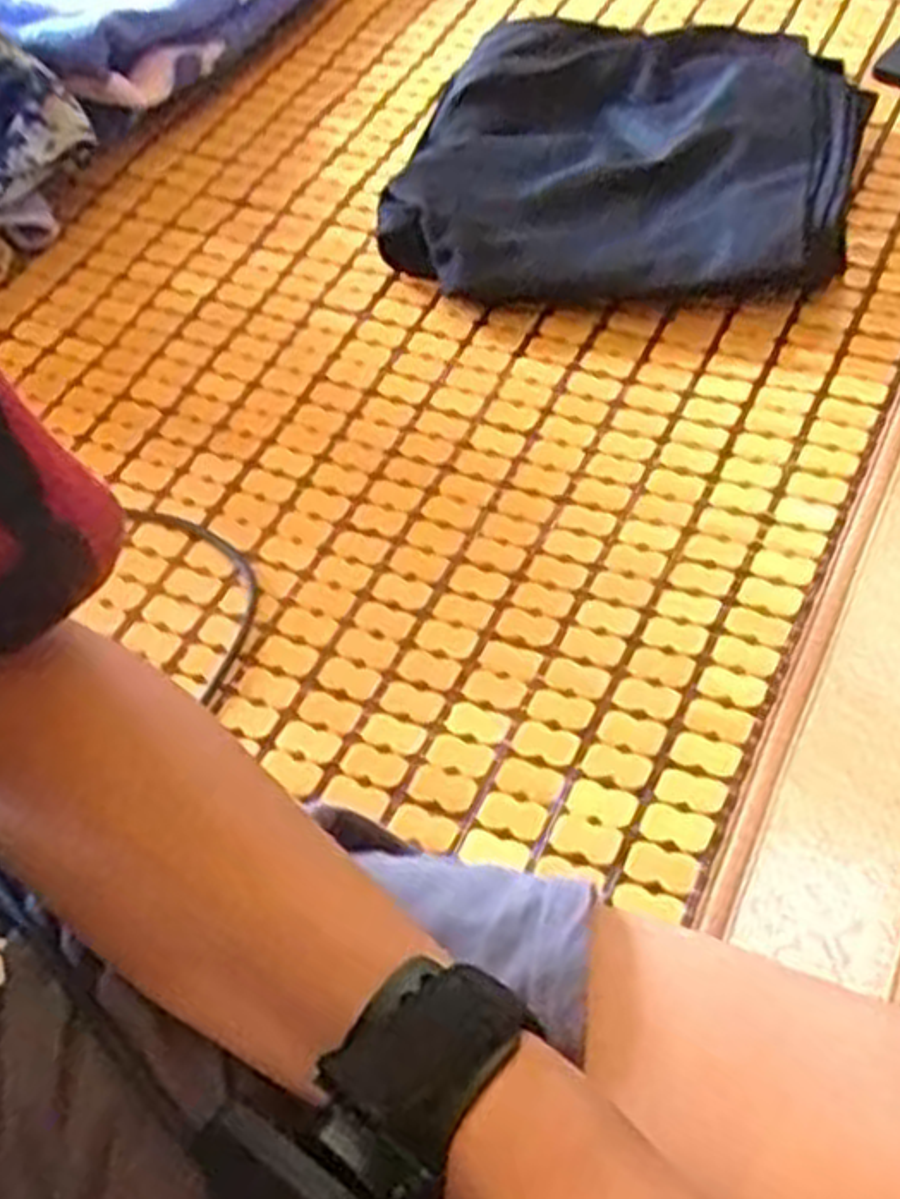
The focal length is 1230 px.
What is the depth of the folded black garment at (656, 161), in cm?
75.1
